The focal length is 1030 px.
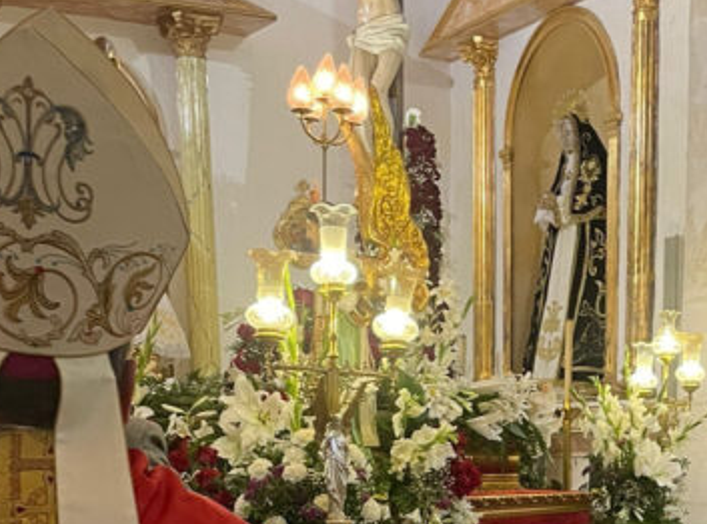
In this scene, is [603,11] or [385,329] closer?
[385,329]

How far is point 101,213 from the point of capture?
147 cm

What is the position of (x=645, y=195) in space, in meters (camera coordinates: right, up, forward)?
(2.09, 0.48, 7.20)

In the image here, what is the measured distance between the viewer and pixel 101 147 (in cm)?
147

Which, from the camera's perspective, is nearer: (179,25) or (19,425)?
(19,425)

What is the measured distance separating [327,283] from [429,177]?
4923 millimetres

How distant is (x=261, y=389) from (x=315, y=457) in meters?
0.63

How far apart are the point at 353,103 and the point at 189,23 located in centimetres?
351

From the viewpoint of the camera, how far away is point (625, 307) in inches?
293

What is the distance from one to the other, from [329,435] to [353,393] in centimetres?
44

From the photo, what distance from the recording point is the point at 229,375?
4.19 m

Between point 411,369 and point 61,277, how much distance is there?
2658 millimetres

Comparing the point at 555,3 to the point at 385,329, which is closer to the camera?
the point at 385,329

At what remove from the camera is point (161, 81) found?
891 cm

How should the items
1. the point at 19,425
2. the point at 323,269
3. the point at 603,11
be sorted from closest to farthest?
1. the point at 19,425
2. the point at 323,269
3. the point at 603,11

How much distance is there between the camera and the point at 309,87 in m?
5.70

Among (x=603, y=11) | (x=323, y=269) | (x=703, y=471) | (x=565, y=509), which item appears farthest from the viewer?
(x=603, y=11)

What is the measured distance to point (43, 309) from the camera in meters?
1.44

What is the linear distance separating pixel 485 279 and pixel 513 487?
15.5 feet

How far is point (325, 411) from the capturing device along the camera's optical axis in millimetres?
3485

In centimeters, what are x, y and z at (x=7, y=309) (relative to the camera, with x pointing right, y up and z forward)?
(-45, -7, 144)

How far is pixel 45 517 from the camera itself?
1.43 metres

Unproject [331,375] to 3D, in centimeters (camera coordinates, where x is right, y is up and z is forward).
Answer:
(-7, -38, 344)
